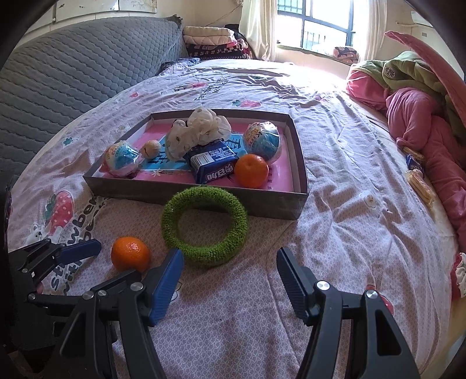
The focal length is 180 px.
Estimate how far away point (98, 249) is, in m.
0.158
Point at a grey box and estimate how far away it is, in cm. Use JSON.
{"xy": [272, 204], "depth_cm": 17.1}
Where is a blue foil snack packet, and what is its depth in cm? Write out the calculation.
Location: (211, 162)
Edge pixels: (190, 168), (233, 152)
Size in the image = √((233 − 190)² + (168 − 152)²) = 46 px
Real size ≈ 5.7 cm
Distance = focal length × real size ÷ size in the image = 180 × 5.7 ÷ 46 = 22.3 cm
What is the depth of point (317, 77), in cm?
68.9
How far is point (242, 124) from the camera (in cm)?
32.8
